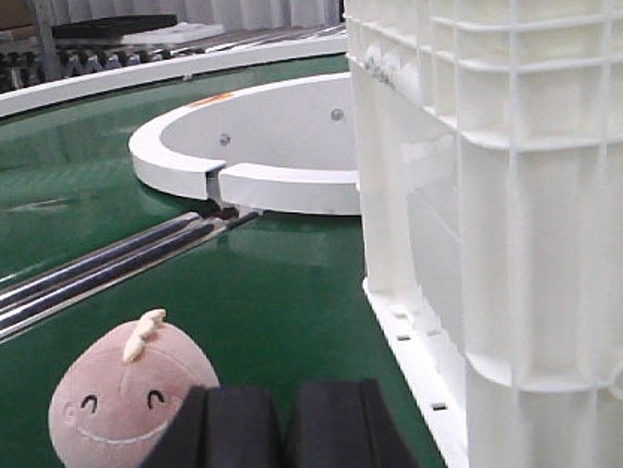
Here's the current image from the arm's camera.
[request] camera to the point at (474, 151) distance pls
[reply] It's roughly 0.252 m from the lens.
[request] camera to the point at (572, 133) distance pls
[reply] It's roughly 0.236 m from the lens.
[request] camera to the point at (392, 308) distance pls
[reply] It's roughly 0.494 m from the lens.
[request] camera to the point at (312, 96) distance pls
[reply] It's roughly 1.213 m from the lens.
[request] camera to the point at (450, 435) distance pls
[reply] It's roughly 0.362 m from the lens.
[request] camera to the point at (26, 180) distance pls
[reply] It's roughly 0.963 m from the lens.
